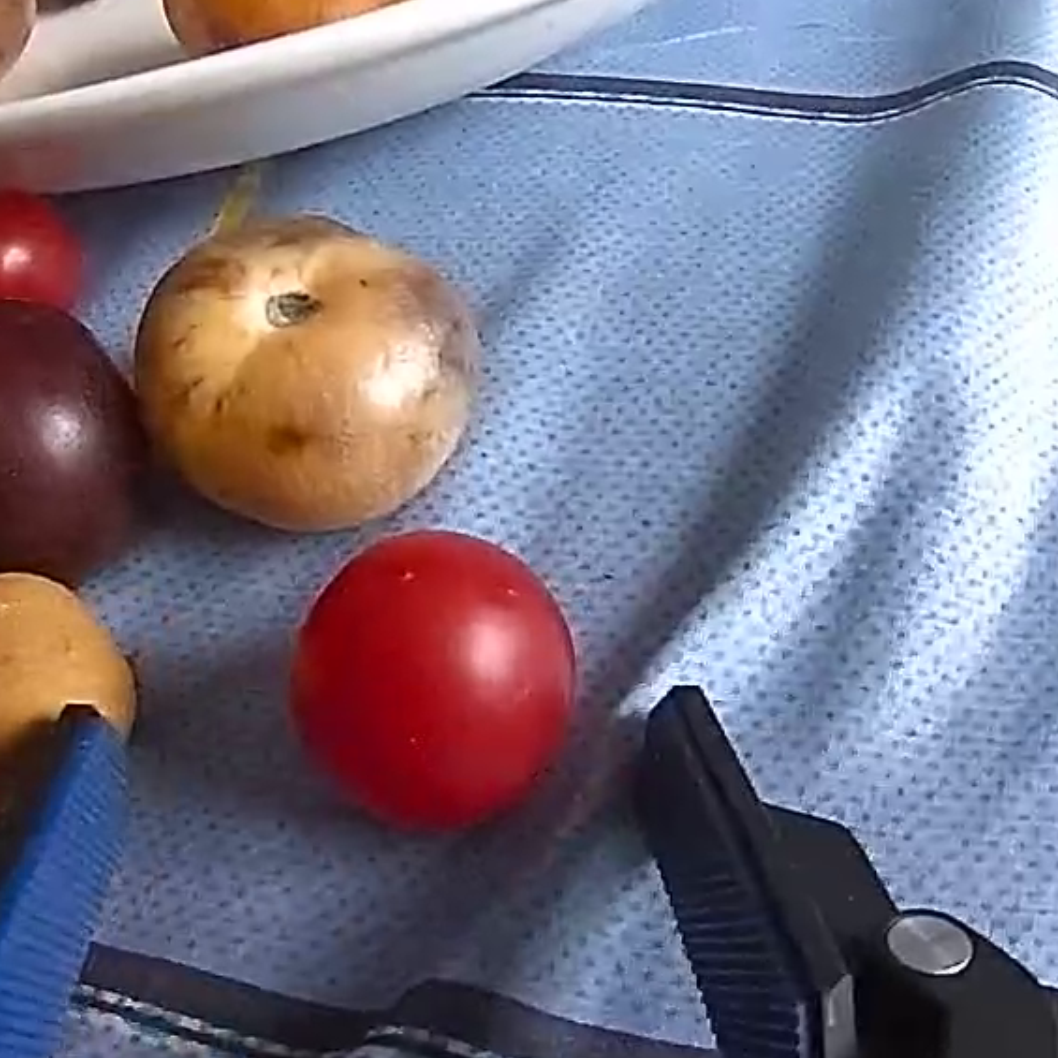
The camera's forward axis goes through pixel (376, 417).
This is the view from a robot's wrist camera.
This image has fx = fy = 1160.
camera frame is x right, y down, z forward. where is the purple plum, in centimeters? (-4.7, 0.0, 13.5)
